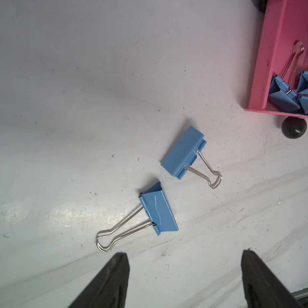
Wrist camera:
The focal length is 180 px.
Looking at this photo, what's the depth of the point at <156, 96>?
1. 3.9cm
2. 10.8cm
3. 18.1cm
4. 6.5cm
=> 3. 18.1cm
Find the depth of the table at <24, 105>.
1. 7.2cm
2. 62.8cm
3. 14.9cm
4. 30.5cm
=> 3. 14.9cm
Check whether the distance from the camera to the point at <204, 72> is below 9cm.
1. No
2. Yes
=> 1. No
